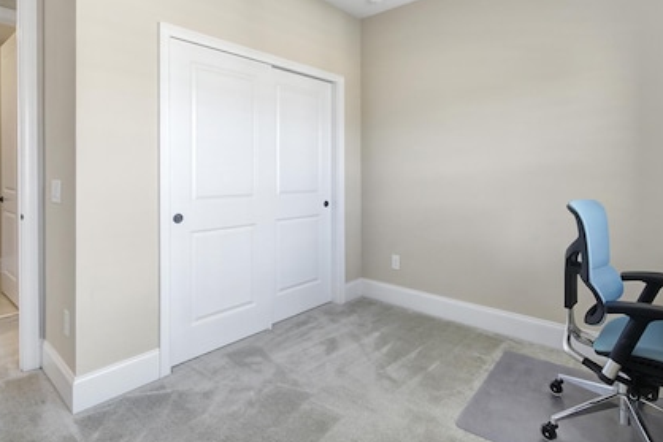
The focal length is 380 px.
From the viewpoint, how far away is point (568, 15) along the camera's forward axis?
2.31 meters

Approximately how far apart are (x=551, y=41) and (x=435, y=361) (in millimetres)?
2368

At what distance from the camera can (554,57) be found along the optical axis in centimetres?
240

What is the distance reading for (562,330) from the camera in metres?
2.55

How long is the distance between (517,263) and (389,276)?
1.25 metres

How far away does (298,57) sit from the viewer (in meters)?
3.12

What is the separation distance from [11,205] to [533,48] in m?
4.65

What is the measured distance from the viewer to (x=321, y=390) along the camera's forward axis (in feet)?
7.58

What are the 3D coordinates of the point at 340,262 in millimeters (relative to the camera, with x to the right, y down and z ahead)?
(116, 373, 3693)

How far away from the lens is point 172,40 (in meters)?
2.39

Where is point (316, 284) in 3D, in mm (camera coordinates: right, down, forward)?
(-104, 561, 3602)

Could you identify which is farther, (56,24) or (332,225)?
(332,225)

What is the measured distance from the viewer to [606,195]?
229 cm

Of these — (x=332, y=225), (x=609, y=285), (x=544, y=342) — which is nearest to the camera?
(x=609, y=285)

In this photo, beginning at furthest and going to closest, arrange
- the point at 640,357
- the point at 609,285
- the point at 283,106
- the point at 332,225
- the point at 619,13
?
the point at 332,225 > the point at 283,106 > the point at 619,13 > the point at 609,285 > the point at 640,357

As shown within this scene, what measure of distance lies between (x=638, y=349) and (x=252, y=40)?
2939mm

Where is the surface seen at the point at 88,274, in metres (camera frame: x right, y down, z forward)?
(-1.27, 0.27, 2.23)

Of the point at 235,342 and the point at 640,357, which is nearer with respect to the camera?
the point at 640,357

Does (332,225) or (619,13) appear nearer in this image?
(619,13)

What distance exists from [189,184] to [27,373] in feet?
4.83

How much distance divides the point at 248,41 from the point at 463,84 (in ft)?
5.65

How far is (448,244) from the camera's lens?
10.5 ft

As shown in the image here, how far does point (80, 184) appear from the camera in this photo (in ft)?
7.04
